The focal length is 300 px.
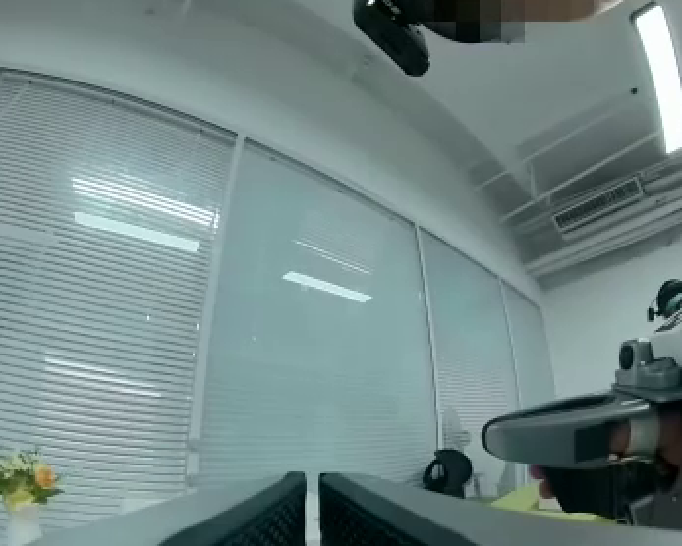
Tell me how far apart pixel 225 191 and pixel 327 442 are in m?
1.00

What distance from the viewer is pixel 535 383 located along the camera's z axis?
2.33 m

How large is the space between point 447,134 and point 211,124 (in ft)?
6.80

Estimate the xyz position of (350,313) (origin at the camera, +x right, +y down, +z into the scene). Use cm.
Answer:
(4.2, 16.4, 121.7)

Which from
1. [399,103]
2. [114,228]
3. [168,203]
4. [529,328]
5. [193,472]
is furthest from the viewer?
[529,328]

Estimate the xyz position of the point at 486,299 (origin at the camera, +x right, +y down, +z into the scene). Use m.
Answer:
(1.084, 0.169, 2.132)

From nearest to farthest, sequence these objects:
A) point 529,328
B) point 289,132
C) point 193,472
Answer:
1. point 193,472
2. point 289,132
3. point 529,328

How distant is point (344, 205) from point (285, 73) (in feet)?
3.13

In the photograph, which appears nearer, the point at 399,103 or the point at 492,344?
the point at 492,344

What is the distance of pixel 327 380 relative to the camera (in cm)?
101.3

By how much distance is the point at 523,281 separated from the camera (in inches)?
113.77

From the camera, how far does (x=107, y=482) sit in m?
0.48

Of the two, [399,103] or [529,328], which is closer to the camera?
[399,103]

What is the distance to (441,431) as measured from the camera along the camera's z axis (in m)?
1.29

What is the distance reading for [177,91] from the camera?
1.13 metres

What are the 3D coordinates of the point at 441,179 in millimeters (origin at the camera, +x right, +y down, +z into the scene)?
(807, -764, 2393)

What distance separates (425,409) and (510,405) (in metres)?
1.05

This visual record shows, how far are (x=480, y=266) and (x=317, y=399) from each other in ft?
6.02

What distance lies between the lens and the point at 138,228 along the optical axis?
2.705ft

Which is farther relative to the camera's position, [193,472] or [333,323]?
[333,323]

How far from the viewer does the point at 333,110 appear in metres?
1.79

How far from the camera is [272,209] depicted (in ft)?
3.89

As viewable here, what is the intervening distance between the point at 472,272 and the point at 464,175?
3.924 ft
